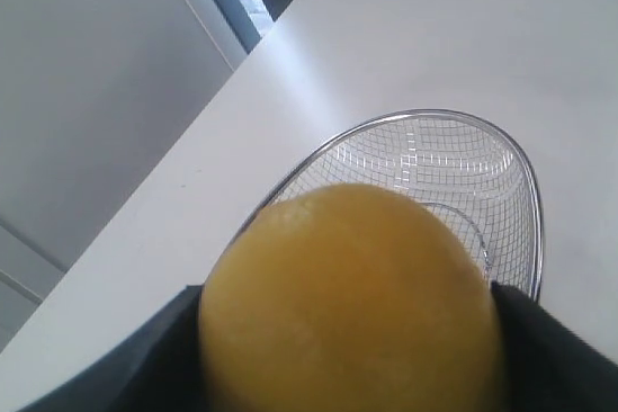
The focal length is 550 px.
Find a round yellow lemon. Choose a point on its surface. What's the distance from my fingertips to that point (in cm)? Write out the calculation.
Where the fingertips would meet: at (351, 324), depth ≈ 12.0 cm
Round yellow lemon: at (351, 347), depth ≈ 8.7 cm
Forward = object depth − fingertip depth = 8.7 − 12.0 = -3.3 cm
Right of the fingertips ≈ 0.0 cm
Down from the fingertips ≈ -0.5 cm
Straight-line distance = √(forward² + right² + down²) = √((-3.3)² + 0.0² + (-0.5)²) = 3.3 cm
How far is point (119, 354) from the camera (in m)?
0.087
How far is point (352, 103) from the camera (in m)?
0.591
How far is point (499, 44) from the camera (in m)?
0.547
